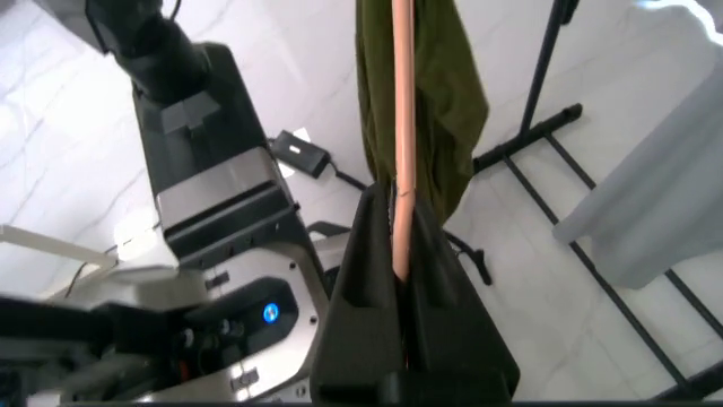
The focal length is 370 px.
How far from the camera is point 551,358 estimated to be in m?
0.897

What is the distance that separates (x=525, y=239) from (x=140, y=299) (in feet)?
3.130

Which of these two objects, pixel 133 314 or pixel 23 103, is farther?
pixel 23 103

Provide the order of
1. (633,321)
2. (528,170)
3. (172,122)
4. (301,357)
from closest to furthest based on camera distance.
(301,357) < (172,122) < (633,321) < (528,170)

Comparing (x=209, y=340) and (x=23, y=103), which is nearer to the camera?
(x=209, y=340)

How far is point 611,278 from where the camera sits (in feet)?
2.443

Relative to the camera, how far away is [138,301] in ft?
1.120

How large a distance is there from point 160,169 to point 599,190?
27.05 inches

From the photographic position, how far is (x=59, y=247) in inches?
42.83

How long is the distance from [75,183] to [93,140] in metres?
0.200

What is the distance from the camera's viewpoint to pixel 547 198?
104.9cm

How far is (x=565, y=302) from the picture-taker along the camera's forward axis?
937 mm

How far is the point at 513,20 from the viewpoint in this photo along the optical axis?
130.9 cm

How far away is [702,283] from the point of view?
88.3 centimetres

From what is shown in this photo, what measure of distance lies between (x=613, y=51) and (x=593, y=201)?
2.675 ft

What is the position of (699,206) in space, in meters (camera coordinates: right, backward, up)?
(0.450, -0.479, -0.008)

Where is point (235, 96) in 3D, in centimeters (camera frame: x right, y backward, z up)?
(-16.3, -47.6, 13.6)

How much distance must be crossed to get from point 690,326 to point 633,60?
0.800 m

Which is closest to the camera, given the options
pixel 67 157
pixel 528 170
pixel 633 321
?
pixel 633 321

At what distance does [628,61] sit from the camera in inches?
45.15

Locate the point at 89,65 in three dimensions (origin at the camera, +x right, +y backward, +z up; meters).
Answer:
(-1.301, -1.729, 0.652)

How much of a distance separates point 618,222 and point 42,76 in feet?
7.917

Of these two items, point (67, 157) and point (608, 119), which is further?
point (67, 157)
